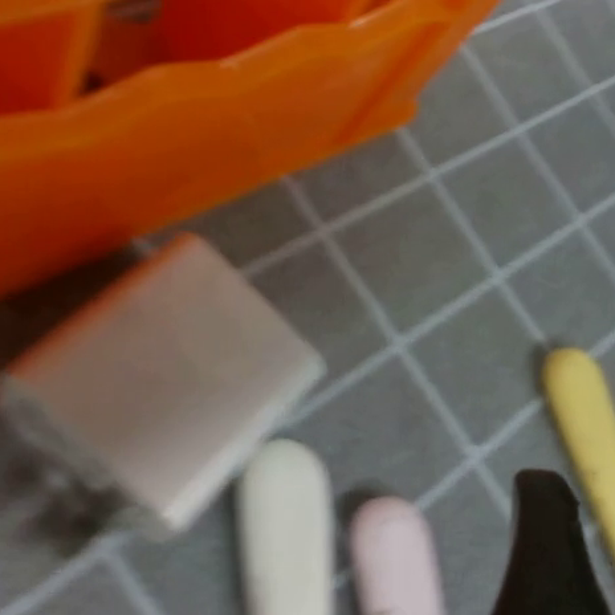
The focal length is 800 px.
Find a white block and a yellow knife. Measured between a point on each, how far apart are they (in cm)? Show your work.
White block: pixel (161, 378), depth ≈ 16.7 cm
Yellow knife: pixel (603, 452), depth ≈ 27.8 cm
Difference in the image plane ≈ 12.4 cm
Depth difference = 27.8 − 16.7 = 11.1 cm
Distance = √(difference in the image plane² + depth difference²) = √(12.4² + 11.1²) = 16.6 cm
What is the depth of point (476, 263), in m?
0.290
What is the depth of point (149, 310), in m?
0.172
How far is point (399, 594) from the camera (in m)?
0.226
